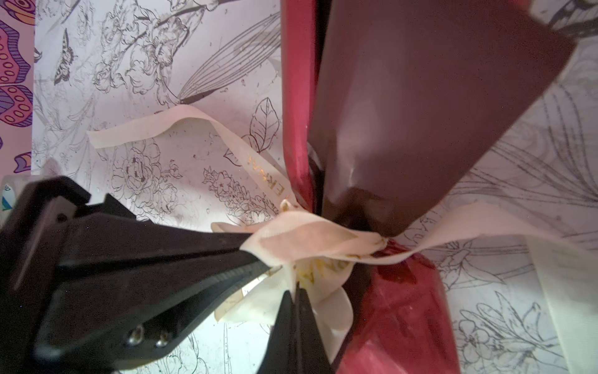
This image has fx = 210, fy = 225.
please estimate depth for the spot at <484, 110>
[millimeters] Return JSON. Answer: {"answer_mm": 65}
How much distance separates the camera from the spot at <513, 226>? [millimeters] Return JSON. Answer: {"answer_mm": 113}
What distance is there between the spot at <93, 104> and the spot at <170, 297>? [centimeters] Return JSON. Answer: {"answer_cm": 36.9}
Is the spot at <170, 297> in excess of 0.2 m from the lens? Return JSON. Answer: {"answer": false}
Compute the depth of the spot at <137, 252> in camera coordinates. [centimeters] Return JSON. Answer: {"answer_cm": 7.9}
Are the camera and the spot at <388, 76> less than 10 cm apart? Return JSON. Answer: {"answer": true}
